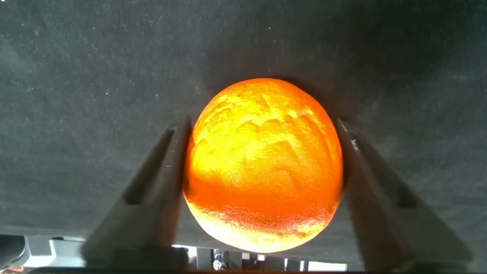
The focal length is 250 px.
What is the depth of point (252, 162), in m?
0.089
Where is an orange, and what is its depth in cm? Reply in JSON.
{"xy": [264, 186], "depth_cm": 8.8}
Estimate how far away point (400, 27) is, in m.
0.102
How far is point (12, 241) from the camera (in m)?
0.328
